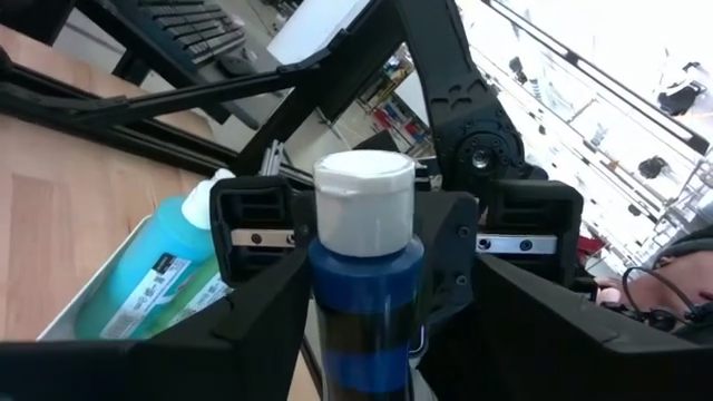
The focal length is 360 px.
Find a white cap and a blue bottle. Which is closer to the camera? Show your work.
White cap: at (364, 178), depth ≈ 8.8 cm
Blue bottle: at (169, 250), depth ≈ 24.3 cm
Comparison: 8.8 < 24.3
Answer: white cap
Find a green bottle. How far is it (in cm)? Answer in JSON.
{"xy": [206, 289], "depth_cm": 29.2}
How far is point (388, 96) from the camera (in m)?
4.64
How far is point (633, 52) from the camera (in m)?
3.47
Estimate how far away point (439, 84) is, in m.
0.24
